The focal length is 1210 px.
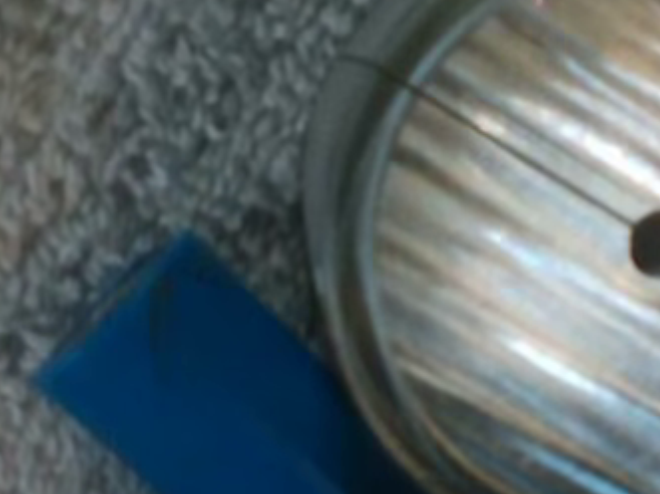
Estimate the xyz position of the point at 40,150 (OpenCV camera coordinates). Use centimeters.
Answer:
(-2.5, -0.8, 10.8)

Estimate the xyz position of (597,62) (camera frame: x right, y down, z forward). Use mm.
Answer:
(19, -13, 84)

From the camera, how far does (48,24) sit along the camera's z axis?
10.6 cm

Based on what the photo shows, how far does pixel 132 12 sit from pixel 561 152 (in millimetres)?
42

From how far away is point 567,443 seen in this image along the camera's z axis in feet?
0.293

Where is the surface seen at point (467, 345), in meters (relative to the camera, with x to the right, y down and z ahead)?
(0.010, 0.007, 0.088)

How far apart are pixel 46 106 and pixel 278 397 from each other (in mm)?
32

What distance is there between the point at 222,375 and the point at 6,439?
2.3cm

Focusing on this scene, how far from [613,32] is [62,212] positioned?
0.052 metres

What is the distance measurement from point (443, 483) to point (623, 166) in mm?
27

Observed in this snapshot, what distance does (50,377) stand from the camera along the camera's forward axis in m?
0.103

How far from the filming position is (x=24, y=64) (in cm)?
10.6

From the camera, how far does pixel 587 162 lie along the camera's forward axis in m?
0.085

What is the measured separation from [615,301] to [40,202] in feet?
0.169

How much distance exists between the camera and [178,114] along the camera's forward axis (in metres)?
0.108

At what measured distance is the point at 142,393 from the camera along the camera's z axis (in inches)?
4.06

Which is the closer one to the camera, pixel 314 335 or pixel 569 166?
pixel 569 166

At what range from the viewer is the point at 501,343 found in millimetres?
88

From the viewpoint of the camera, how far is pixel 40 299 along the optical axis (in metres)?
0.111

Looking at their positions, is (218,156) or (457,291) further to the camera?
(218,156)

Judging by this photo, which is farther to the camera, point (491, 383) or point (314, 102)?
point (314, 102)
